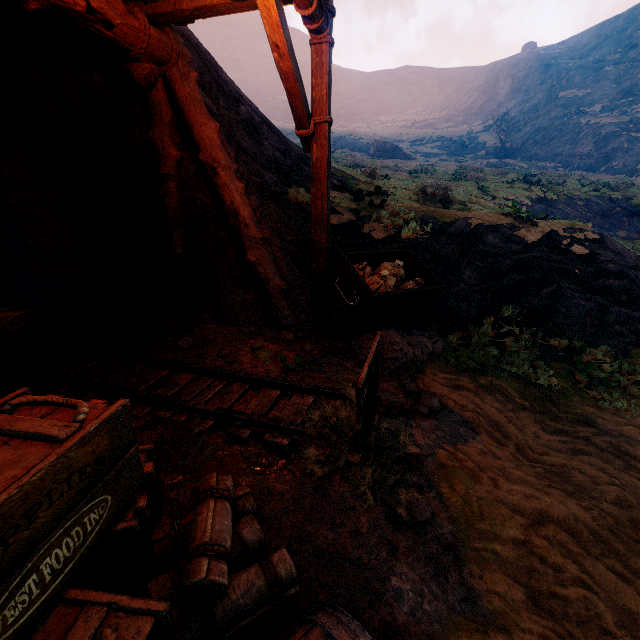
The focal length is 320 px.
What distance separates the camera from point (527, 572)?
2.34m

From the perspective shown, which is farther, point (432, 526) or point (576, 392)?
point (576, 392)

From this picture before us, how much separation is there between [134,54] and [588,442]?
7429 millimetres

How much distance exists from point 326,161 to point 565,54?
297ft

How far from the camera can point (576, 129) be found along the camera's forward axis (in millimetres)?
43438

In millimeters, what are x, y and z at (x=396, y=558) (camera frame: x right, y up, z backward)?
(537, -1674, -2246)

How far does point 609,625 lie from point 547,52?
95.2 meters

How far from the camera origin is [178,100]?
15.5 feet

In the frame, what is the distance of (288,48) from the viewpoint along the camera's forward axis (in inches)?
140

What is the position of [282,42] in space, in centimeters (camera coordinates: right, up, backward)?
(-41, 301, -347)

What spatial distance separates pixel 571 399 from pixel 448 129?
259ft

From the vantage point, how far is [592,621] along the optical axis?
2133 mm

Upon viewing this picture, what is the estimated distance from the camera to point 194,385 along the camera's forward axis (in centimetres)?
385

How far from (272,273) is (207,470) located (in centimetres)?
329

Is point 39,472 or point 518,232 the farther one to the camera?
point 518,232

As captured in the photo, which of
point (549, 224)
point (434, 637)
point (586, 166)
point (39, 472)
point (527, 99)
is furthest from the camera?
point (527, 99)

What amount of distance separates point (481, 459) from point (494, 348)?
9.06ft

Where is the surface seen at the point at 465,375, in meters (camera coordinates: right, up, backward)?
(2.18, -0.83, -4.80)

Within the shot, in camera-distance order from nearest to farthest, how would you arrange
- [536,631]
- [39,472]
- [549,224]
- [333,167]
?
1. [39,472]
2. [536,631]
3. [549,224]
4. [333,167]

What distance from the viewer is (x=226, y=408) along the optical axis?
3270 millimetres

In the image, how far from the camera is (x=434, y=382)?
179 inches

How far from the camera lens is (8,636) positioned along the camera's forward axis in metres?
1.20

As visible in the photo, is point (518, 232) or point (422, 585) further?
point (518, 232)
